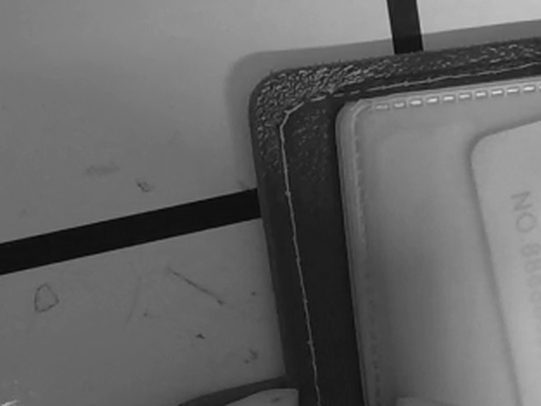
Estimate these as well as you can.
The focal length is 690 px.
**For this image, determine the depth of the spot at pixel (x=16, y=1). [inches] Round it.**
The picture puts the spot at pixel (x=16, y=1) at a depth of 3 inches.

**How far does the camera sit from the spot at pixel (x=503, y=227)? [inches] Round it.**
The z-distance from the camera to the spot at pixel (x=503, y=227) is 3 inches.

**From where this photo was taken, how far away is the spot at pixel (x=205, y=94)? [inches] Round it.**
The spot at pixel (x=205, y=94) has a depth from the camera of 3 inches.

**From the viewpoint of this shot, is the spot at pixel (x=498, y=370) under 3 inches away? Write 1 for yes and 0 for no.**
0

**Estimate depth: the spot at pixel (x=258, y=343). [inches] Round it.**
The estimated depth of the spot at pixel (x=258, y=343) from the camera is 4 inches.

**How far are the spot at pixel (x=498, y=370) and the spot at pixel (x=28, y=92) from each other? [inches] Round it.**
In the real scene, the spot at pixel (x=498, y=370) and the spot at pixel (x=28, y=92) are separated by 3 inches, point to point.

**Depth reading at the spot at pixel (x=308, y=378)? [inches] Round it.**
The camera sees the spot at pixel (x=308, y=378) at a depth of 4 inches.

